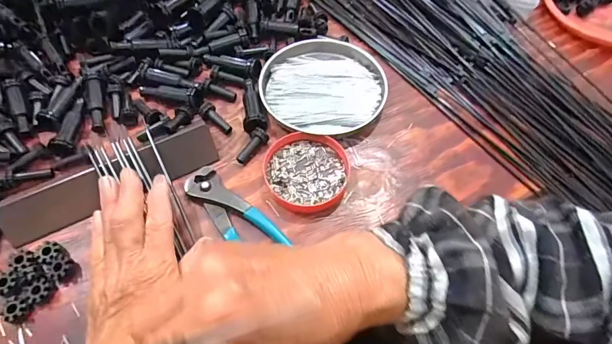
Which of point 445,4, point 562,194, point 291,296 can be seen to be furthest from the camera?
point 445,4

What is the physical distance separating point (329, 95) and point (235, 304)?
29.3 centimetres

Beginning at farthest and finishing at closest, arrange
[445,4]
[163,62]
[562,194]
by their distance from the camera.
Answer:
[445,4], [163,62], [562,194]

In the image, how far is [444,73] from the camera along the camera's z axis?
1.427 feet

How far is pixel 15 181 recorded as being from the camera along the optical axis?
1.174 feet

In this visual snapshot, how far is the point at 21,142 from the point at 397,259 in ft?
1.253

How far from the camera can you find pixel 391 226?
0.740ft

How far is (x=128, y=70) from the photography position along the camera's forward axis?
0.421m

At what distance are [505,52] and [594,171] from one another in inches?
6.27

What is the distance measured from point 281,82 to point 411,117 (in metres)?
0.147

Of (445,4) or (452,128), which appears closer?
(452,128)

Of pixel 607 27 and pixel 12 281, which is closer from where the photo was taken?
pixel 12 281

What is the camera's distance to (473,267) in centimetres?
18.5

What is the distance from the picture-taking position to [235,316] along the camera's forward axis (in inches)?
6.24

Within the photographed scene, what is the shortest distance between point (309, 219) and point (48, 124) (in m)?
0.290

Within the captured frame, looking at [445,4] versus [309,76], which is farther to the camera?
[445,4]

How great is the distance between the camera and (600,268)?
200mm

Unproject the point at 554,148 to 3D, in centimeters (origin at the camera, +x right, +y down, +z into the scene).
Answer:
(25.1, -2.3, 38.6)

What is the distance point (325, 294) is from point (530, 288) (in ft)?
0.379

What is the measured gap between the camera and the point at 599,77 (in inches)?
16.95

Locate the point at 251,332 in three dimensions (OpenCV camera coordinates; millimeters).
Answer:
(-23, 68, 160)

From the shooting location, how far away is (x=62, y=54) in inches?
17.12

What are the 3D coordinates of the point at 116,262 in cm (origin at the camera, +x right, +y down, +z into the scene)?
(-14.3, 6.8, 28.9)
